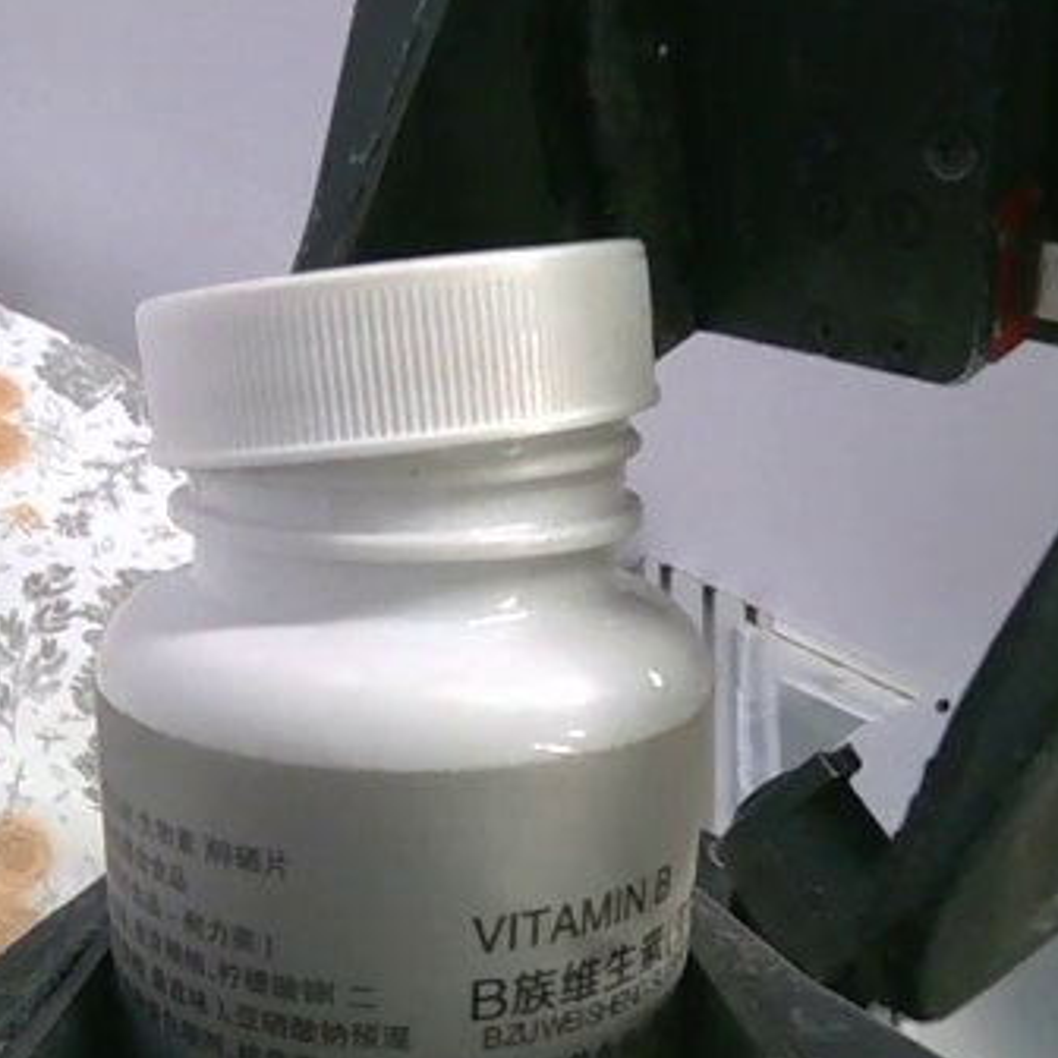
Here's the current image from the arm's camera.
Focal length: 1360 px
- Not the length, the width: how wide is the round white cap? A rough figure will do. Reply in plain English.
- The round white cap is approximately 1 cm in width.
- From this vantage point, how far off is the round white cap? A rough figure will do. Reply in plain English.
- From the viewpoint of this photo, the round white cap is 9 cm away.
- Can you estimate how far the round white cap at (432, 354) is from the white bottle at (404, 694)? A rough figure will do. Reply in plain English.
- A string stretched from the white bottle at (404, 694) to the round white cap at (432, 354) would measure 2 cm.
